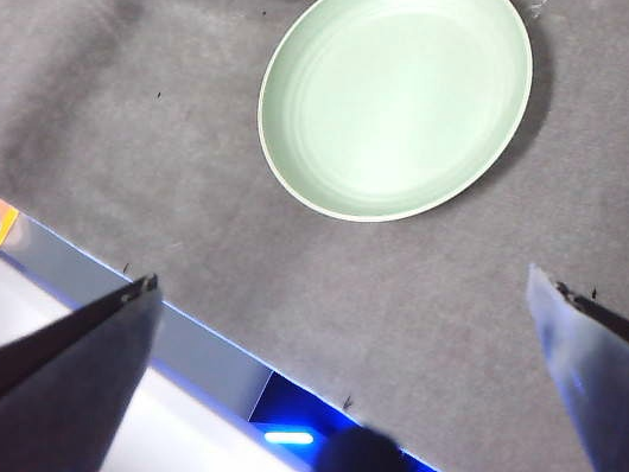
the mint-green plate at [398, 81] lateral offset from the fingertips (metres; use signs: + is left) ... -0.03
